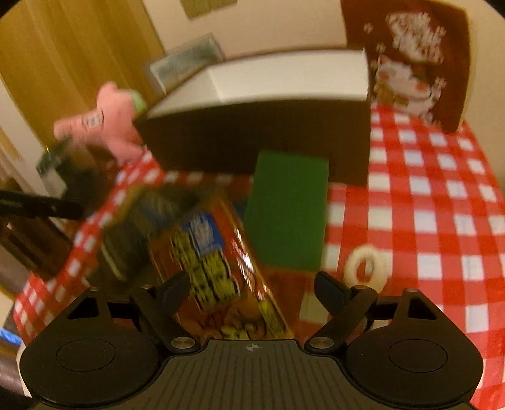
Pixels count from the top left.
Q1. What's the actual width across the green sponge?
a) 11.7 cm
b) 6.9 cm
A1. b)

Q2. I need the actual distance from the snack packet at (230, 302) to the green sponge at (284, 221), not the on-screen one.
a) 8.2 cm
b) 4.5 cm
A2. a)

